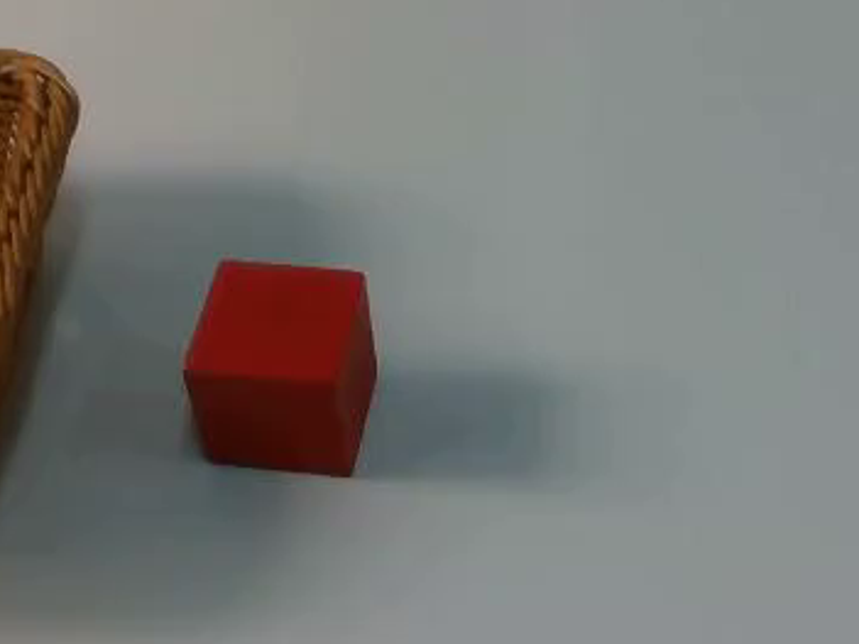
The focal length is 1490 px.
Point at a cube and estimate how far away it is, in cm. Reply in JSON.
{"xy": [280, 368], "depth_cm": 45.2}
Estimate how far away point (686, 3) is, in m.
0.65
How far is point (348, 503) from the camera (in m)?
0.48
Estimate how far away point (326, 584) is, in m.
0.46
